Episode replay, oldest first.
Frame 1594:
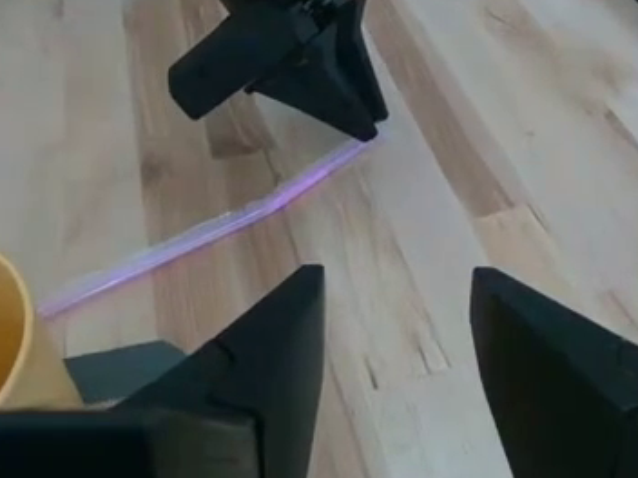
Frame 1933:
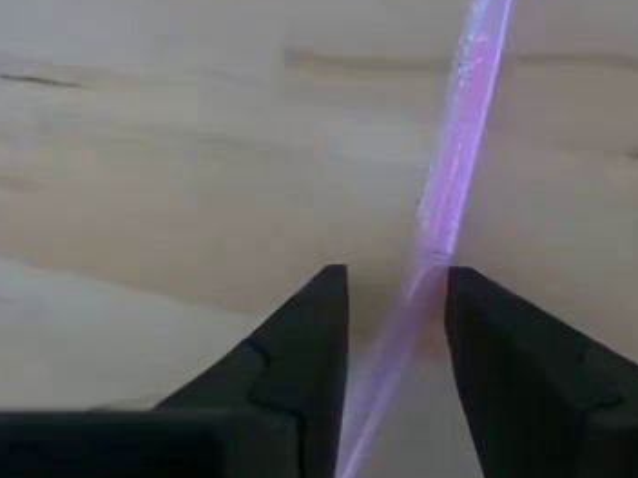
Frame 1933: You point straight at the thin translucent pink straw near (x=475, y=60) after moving one centimetre right and four centimetres up.
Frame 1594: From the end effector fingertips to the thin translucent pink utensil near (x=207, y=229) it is twenty-three centimetres.
